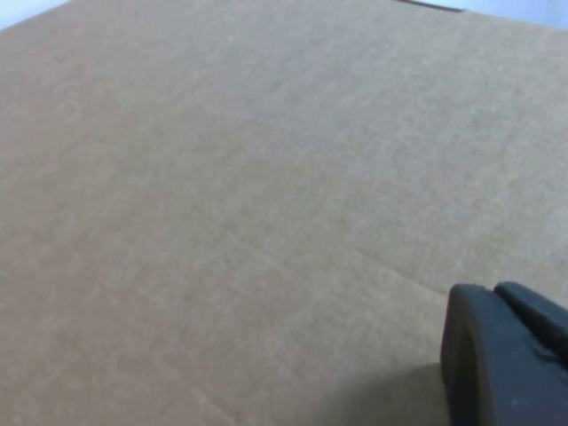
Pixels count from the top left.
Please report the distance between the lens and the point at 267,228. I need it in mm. 193 mm
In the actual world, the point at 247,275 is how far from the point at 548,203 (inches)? 4.2 in
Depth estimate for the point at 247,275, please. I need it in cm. 17.9 cm
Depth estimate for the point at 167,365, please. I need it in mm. 156 mm
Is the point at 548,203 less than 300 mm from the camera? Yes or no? yes
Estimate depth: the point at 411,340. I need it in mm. 156 mm
